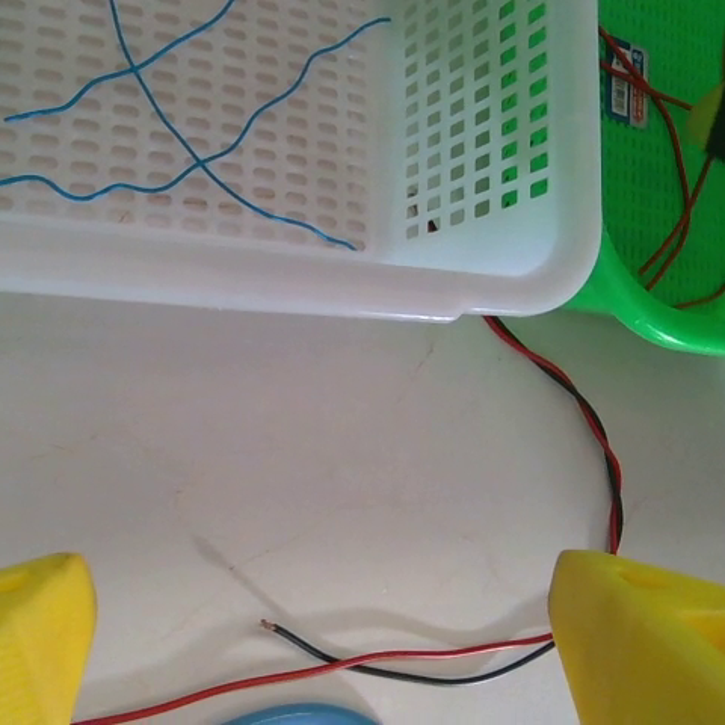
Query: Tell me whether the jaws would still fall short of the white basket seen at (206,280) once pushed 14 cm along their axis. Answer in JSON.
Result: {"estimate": false}
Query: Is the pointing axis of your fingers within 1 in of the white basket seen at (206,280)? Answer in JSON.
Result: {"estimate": false}
